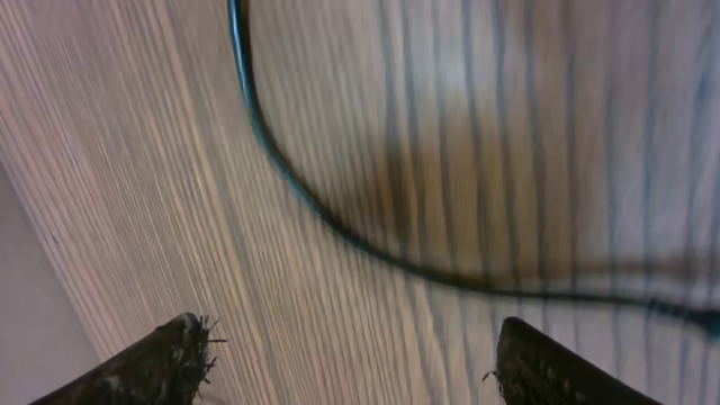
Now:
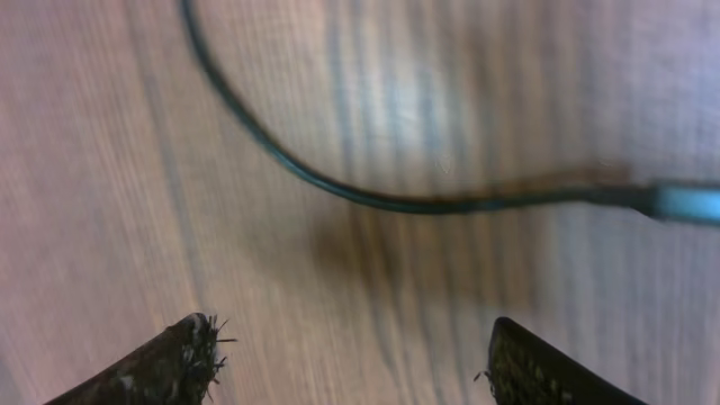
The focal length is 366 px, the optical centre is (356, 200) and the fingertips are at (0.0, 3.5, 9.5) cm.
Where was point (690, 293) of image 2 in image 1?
out of view
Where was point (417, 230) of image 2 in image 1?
[470, 304]
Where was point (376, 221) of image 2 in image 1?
[430, 291]
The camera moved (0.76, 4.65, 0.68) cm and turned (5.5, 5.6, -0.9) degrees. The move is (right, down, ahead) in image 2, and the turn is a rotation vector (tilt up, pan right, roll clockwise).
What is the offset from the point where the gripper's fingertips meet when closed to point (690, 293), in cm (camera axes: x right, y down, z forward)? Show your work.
Same point in image 1: out of view, so can't triangulate
Estimated depth ≈ 12.6 cm
Right of the camera = (x - centre x) · depth / focal length = (690 - 356) · 12.6 / 366 = 11.5 cm
Down from the camera = (y - centre y) · depth / focal length = (293 - 200) · 12.6 / 366 = 3.2 cm
From the fingertips = (right, down, depth) - fingertips = (11.5, 3.2, 12.6) - (0.0, 3.5, 9.5) = (11.5, -0.3, 3.1) cm
Is that point where the fingertips would close? no
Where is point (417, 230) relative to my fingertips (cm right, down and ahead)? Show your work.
Same point in image 1: (470, 304)
Lens distortion: small
Without the rotation = (470, 304) rotated by (-5.5, -5.6, 0.9) degrees = (433, 342)
Parallax in y = 342 - 230 = 112 px
Pixels from centre = 342 - 200 = 142 px
Depth = (focal length · move down - pixels from centre · move ahead) / parallax = (366 · 4.65 - 142 · 0.68) / 112 = (1701.9 - 96.56) / 112 = 1605.34 / 112 = 14.3 cm
Right of the camera = (x - centre x) · depth / focal length = (417 - 356) · 14.3 / 366 = 2.4 cm
Down from the camera = (y - centre y) · depth / focal length = (230 - 200) · 14.3 / 366 = 1.2 cm
From the fingertips = (right, down, depth) - fingertips = (2.4, 1.2, 14.3) - (0.0, 3.5, 9.5) = (2.4, -2.3, 4.8) cm
Is that point where the fingertips would close? no
